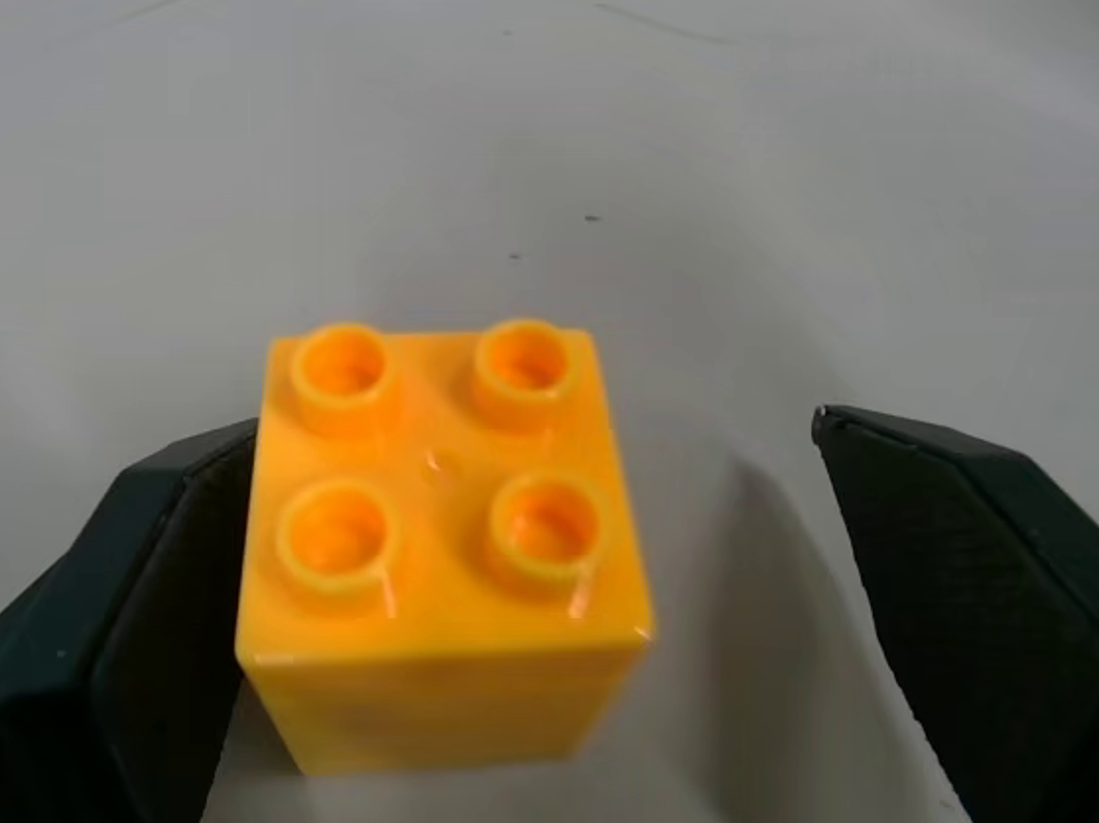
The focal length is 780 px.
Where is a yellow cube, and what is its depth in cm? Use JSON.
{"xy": [446, 609], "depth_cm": 6.5}
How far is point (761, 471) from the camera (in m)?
0.110
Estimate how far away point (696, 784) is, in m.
0.085
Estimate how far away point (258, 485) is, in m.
0.069
